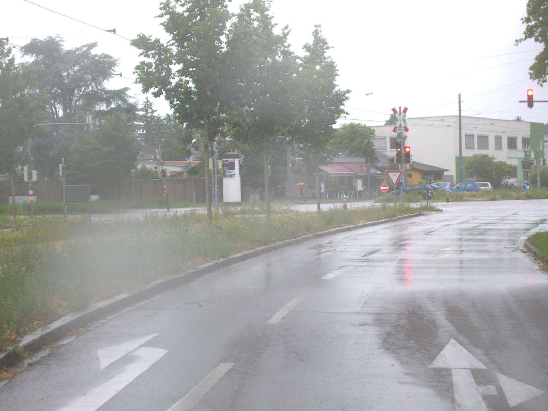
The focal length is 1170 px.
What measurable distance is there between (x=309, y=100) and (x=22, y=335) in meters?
22.7

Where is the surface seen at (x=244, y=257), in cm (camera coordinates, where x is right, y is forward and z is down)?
(-58, 2301, 101)

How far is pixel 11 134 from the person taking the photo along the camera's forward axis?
38214 mm

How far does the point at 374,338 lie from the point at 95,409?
4.55m

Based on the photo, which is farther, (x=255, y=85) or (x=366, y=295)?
(x=255, y=85)

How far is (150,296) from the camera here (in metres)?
15.8

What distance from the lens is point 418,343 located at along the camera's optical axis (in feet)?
38.7

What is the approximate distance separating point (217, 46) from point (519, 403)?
59.6 feet

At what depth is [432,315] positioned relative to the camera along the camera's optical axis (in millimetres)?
14227

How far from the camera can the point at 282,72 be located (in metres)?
32.4

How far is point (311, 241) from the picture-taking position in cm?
3153

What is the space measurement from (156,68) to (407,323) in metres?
14.6

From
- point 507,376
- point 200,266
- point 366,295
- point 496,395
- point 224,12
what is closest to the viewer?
point 496,395

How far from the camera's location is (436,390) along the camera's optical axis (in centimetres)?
905

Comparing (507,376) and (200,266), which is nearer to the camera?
(507,376)

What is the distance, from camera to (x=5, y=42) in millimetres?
38457

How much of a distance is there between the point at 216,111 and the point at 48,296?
14.4m

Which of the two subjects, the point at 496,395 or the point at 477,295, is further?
the point at 477,295

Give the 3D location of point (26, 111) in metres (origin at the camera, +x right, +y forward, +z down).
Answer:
(-8.08, 38.40, -3.05)

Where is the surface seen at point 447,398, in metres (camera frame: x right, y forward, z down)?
(1.28, 8.65, 1.41)

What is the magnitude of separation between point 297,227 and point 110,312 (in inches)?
807

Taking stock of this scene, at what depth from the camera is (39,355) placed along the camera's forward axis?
10.3m

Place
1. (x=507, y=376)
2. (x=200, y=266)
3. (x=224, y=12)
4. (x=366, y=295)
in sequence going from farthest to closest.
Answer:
(x=224, y=12)
(x=200, y=266)
(x=366, y=295)
(x=507, y=376)
